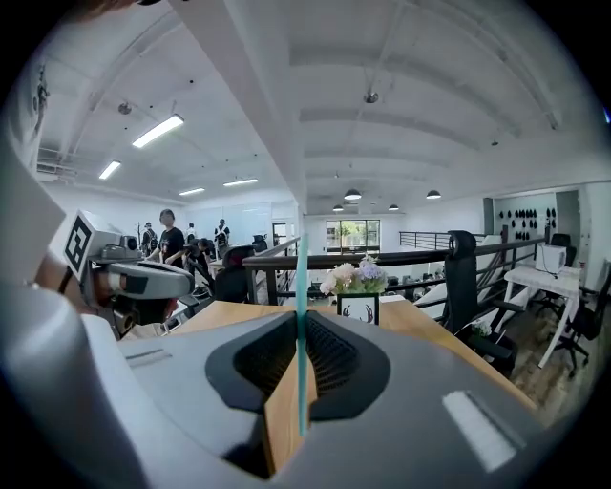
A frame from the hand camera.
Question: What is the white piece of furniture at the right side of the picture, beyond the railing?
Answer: It is a white desk.

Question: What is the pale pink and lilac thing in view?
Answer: A bunch of flowers.

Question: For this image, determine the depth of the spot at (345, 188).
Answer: 19.3 feet

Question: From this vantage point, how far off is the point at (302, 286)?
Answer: 0.3 feet

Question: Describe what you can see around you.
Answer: You are at a wooden table in a bright, white-walled room with a high ceiling, and a thin teal strip stands upright between your gripper's fingers. Dark railings run behind the table, with office chairs and a white desk to the right. On the left, a person in a dark top stands near some equipment under strip lights.

